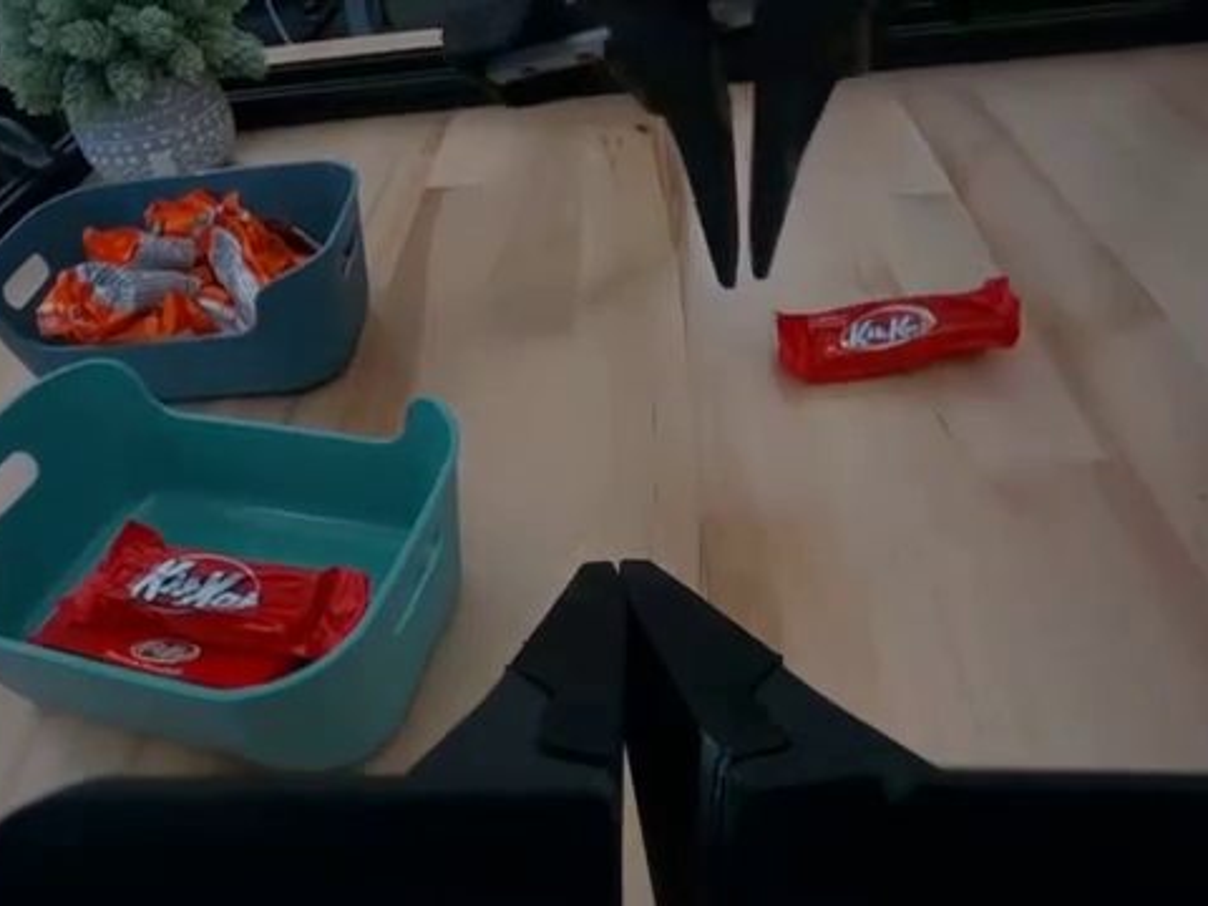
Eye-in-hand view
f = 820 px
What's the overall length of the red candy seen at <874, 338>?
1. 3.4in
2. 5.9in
1

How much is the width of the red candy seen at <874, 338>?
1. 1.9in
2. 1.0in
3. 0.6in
2

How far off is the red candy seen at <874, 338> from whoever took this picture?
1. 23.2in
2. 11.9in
2

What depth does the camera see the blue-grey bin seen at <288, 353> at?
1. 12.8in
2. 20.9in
1

